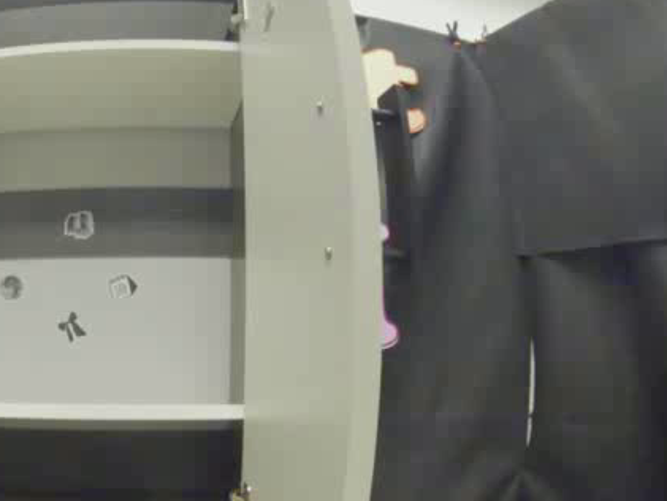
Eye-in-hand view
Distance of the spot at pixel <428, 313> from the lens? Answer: 97.8 centimeters
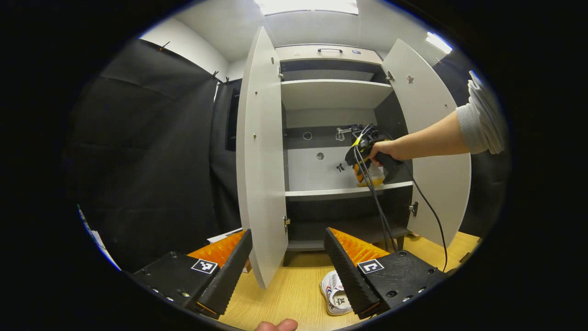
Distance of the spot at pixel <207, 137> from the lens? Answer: 85.4 centimeters
